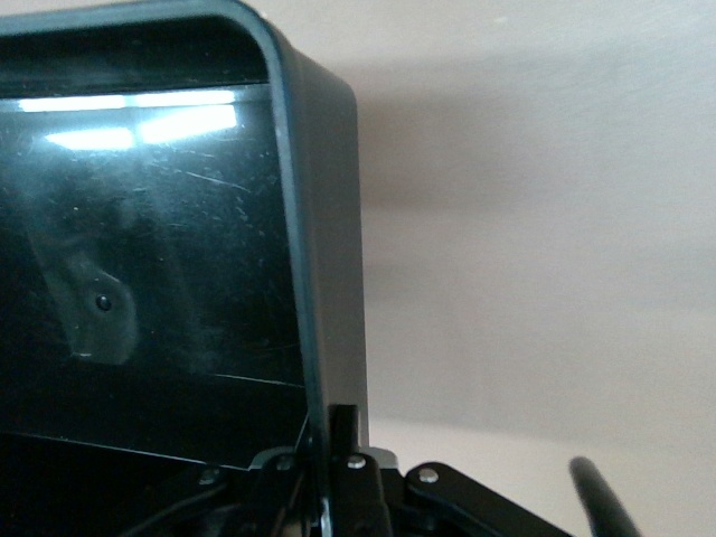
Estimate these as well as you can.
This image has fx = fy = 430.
Query: The surface at (130, 427) or the surface at (509, 337), farther from camera?
Options: the surface at (509, 337) | the surface at (130, 427)
Result: the surface at (509, 337)
Query: Quick check: how far is the surface at (130, 427) from the surface at (316, 293)?
Options: 0.102 m | 0.220 m
Result: 0.220 m
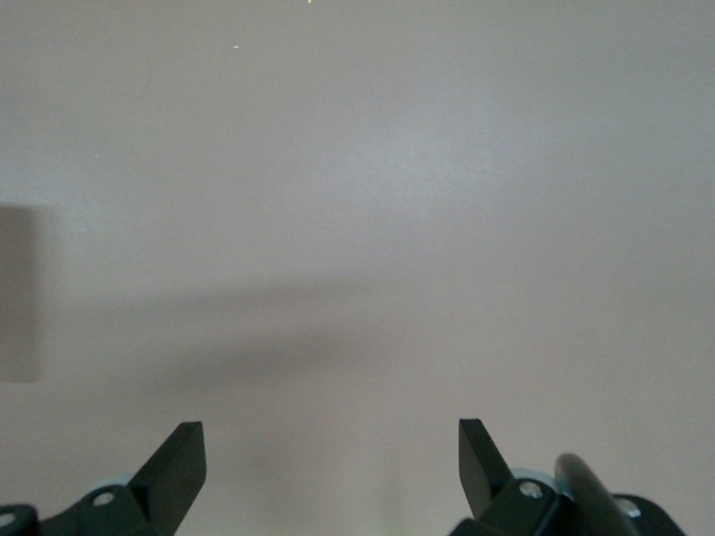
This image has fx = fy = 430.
Query: Quick check: how far is the surface at (226, 137) from the surface at (375, 494)?
Options: 1.136 m | 0.564 m
Result: 0.564 m
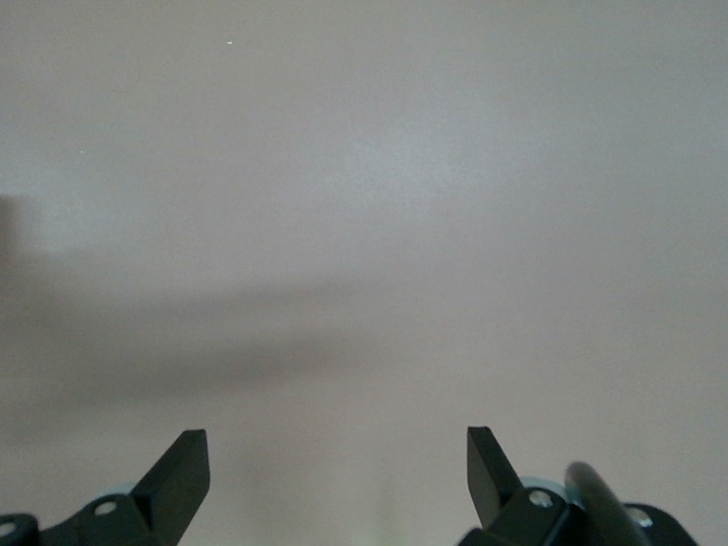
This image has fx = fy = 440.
Query: Quick check: how far is the surface at (76, 469) from the surface at (578, 207)?
Options: 0.521 m | 0.804 m
Result: 0.804 m
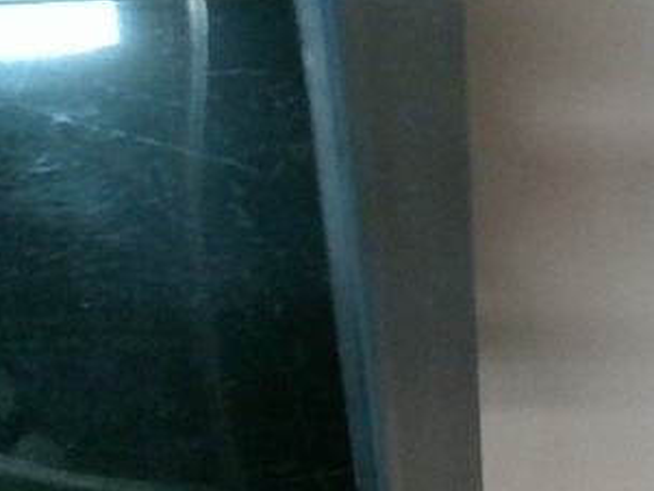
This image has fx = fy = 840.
Query: Quick check: how far is the surface at (605, 68) from the surface at (500, 222)?
Options: 0.055 m | 0.081 m
Result: 0.055 m
